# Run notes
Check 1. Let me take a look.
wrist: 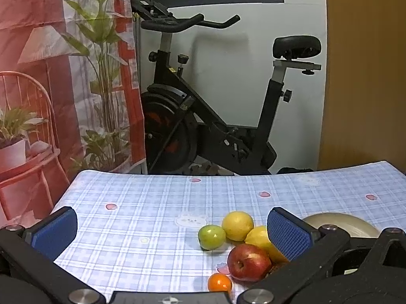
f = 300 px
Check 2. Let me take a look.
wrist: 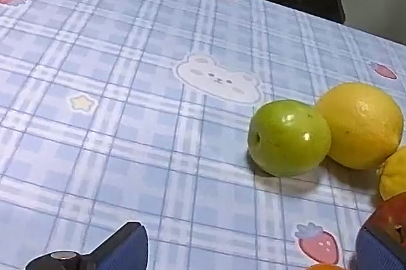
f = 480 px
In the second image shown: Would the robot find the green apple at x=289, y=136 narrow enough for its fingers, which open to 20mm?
Nope.
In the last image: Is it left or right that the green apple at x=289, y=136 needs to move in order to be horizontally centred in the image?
Left.
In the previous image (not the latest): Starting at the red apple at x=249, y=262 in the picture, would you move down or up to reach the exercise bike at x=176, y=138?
Up.
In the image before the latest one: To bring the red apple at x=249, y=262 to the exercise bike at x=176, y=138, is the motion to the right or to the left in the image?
Left.
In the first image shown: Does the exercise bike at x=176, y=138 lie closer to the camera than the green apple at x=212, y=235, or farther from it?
Farther.
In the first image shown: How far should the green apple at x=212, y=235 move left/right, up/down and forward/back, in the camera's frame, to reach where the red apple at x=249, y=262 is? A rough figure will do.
Right: 46mm, down: 17mm and back: 87mm.
